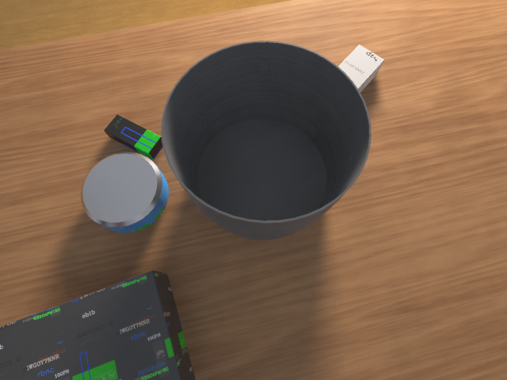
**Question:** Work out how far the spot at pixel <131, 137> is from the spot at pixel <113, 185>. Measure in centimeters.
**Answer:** 7.0 centimeters

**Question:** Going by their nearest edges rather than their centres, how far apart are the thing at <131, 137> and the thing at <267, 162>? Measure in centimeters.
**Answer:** 4.8 centimeters

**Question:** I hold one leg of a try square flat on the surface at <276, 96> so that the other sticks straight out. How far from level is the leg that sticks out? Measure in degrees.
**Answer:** 5°

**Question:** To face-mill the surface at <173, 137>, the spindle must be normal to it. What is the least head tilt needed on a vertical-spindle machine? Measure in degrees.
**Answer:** 89°

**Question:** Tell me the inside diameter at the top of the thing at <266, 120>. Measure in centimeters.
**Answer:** 16.5 centimeters

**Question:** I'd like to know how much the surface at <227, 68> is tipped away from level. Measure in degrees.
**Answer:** 89°

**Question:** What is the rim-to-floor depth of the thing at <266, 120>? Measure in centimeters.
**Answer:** 11.1 centimeters

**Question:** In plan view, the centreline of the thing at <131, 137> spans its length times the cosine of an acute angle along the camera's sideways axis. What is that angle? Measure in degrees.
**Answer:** 29°

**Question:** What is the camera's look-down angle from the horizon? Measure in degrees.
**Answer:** 70°

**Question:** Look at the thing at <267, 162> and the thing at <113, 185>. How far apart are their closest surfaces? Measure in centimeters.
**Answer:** 2.9 centimeters

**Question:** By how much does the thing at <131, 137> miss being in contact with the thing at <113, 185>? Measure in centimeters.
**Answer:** 0.8 centimeters

